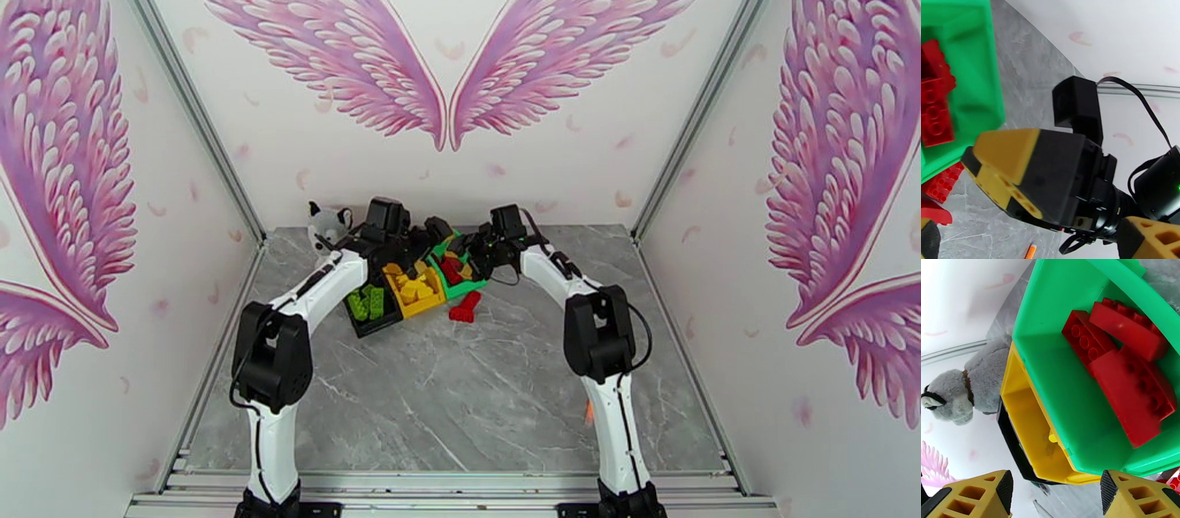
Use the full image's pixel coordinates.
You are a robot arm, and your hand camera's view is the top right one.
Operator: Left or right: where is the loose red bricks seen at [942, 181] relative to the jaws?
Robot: Left.
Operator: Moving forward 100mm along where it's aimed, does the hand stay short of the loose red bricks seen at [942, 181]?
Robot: Yes.
